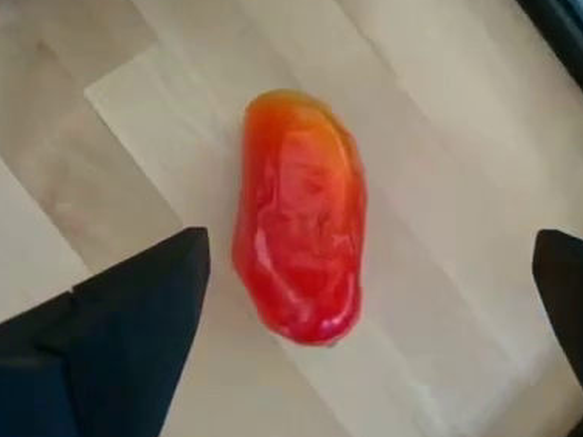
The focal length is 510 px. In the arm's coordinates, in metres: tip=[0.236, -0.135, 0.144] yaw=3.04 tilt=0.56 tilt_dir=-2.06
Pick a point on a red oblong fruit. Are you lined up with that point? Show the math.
Red oblong fruit: pixel (300, 214)
Spot straight below the gripper: (296, 249)
Gap right in the picture ~ 0.001 m
Gap up in the picture ~ 0.015 m
Picture right, in the arm's axes = (cos(yaw), sin(yaw)) = (cos(3.04), sin(3.04)) = (-0.995, 0.101)
Picture up, in the arm's axes = (-sin(yaw), cos(yaw)) = (-0.101, -0.995)
Move = gap right * picture right + gap up * picture up = 0.001 * (-0.995, 0.101) + 0.015 * (-0.101, -0.995) = (-0.003, -0.015) m
New position = tip + move = (0.236, -0.135) + (-0.003, -0.015) = (0.233, -0.150) m
Distance to move = sqrt((-0.003)**2 + (-0.015)**2) = 0.015 m
Lined up (within 0.02 m)? 0.015 < 0.02, so yes
